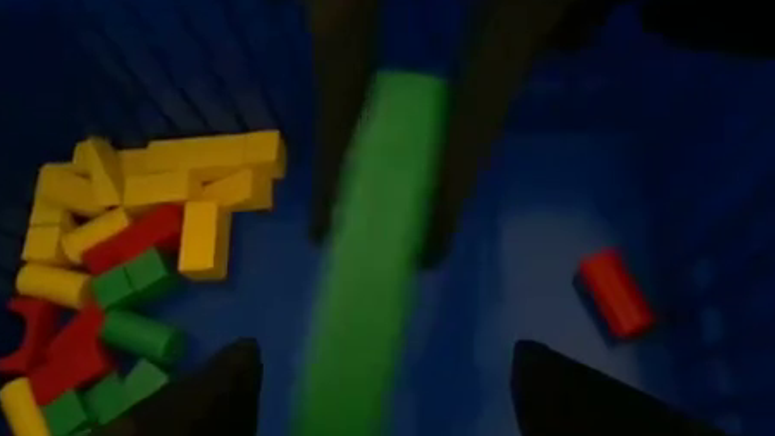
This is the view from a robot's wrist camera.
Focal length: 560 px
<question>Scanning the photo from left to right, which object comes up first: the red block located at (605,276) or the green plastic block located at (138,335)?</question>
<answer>the green plastic block</answer>
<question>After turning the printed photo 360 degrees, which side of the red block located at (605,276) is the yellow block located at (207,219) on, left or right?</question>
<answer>left</answer>
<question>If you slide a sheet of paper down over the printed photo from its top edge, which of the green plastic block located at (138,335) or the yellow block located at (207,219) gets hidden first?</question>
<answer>the yellow block</answer>
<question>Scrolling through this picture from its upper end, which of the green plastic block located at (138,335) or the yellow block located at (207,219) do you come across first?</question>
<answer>the yellow block</answer>
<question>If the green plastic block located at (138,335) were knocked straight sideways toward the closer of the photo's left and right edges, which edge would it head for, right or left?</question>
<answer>left</answer>
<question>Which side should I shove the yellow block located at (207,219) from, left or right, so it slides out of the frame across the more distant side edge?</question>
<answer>left</answer>
